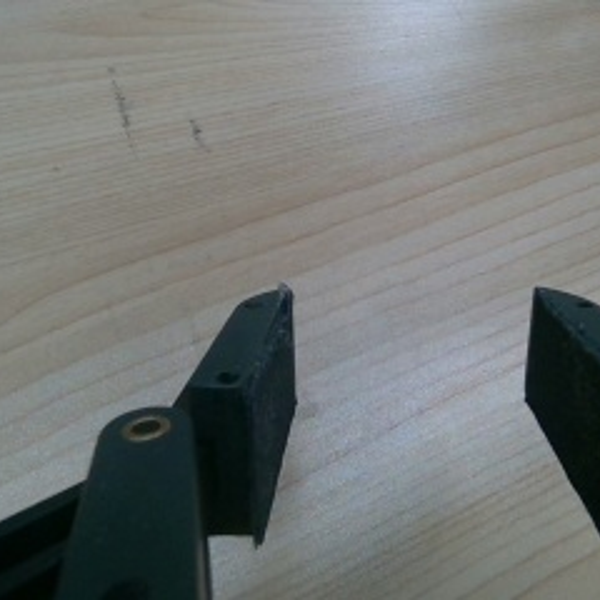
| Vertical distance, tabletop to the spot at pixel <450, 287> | 0.0 centimetres. |
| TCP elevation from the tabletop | 3.8 centimetres. |
